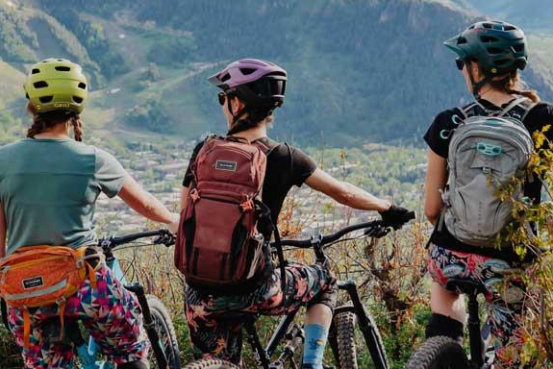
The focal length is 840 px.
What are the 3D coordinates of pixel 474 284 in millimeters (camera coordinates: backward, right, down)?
(-4489, 997, 505)

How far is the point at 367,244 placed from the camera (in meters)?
6.64

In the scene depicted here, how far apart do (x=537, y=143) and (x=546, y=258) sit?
0.68 meters

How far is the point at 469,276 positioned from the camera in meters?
4.49

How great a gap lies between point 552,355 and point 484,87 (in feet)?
4.66

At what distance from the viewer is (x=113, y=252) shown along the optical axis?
4975 mm

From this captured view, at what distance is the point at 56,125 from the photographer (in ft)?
14.3

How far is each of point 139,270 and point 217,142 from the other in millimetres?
3452

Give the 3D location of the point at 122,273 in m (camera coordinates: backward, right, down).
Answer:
(-4.98, -0.92, 0.53)

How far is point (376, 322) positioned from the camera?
716 cm

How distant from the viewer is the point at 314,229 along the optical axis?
824 cm

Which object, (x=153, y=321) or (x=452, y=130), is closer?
(x=452, y=130)

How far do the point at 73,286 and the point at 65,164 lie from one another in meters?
0.62

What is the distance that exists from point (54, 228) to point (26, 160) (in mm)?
378

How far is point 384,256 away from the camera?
23.3 feet

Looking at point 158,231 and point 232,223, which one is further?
point 158,231

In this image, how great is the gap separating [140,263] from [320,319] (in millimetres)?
3214

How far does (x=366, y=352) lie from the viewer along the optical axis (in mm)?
6848

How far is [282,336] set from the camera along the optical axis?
16.4 feet

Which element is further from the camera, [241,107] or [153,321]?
[153,321]

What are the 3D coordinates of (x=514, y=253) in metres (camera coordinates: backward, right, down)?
(-4.44, 1.18, 0.34)
